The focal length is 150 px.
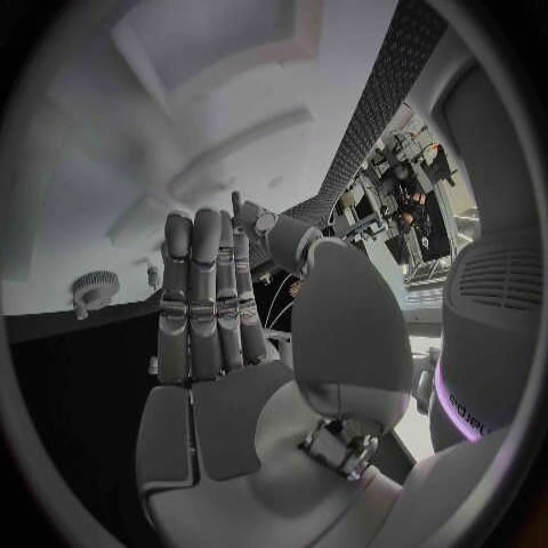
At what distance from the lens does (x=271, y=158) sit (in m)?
0.12

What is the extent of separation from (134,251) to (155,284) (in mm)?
40

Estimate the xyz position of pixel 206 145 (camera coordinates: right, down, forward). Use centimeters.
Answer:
(-4.0, -6.4, 7.8)

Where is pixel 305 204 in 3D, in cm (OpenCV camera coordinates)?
(6.6, -10.3, 27.3)

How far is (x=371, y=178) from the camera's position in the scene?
5.677ft

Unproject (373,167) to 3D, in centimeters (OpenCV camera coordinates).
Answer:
(157.7, -129.5, 180.2)

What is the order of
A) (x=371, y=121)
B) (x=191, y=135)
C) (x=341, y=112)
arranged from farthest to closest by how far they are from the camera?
(x=371, y=121), (x=341, y=112), (x=191, y=135)

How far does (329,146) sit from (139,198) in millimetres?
175

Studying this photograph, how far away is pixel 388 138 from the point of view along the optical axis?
55.31 inches

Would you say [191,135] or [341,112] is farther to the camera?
[341,112]

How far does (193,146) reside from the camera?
0.242 ft

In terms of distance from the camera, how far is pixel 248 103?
65 mm

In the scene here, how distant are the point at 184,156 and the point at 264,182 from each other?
0.09 m

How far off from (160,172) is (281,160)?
0.10m

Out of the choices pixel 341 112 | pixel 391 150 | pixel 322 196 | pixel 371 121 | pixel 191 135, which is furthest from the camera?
pixel 391 150

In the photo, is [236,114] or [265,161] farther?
[265,161]

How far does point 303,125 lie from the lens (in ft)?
0.31

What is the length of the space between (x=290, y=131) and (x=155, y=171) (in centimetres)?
9.7

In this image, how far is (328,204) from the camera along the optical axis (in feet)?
1.12

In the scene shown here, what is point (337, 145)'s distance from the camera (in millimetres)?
136

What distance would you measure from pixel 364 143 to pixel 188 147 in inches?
8.22

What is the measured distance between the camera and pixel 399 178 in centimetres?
151.9
